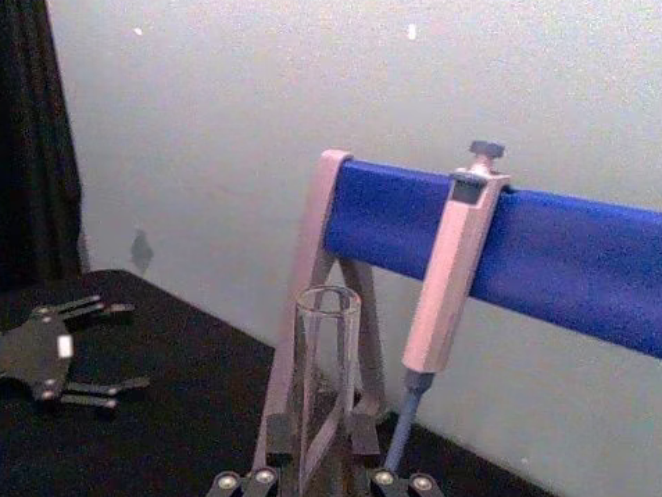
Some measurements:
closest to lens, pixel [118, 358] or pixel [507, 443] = pixel [507, 443]
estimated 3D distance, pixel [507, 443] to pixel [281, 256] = 30.9 centimetres
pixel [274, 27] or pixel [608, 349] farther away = pixel [274, 27]
